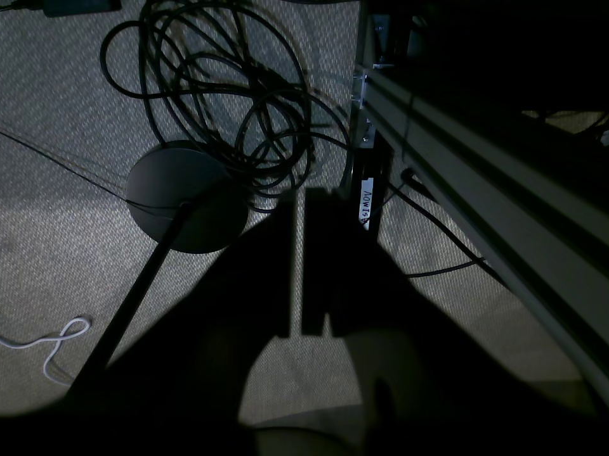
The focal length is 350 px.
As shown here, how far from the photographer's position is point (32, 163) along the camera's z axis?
70.5 cm

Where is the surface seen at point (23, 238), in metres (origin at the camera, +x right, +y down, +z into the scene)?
(-0.637, 0.024, 0.793)

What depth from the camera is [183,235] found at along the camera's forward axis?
2.578ft

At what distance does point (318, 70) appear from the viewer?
63.1 centimetres

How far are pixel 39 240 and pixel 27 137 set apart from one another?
0.810ft

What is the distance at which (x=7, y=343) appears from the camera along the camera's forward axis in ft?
3.177

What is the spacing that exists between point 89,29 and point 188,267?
49.6 cm

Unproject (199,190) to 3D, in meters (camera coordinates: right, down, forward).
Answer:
(-0.220, -0.079, 0.734)

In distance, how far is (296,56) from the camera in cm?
61.9

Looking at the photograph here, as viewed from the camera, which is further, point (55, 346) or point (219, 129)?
point (55, 346)

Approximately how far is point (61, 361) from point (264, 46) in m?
1.018

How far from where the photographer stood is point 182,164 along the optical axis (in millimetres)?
708

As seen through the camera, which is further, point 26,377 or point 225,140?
point 26,377

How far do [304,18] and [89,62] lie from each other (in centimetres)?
38.4

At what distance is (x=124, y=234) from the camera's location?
786mm

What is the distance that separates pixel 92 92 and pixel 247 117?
279 millimetres

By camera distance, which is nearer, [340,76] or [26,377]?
[340,76]

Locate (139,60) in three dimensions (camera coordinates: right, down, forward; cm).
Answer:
(-28.8, -29.3, 61.1)

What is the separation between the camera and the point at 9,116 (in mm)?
659

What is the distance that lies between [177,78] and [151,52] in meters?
0.057

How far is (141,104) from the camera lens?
2.127ft
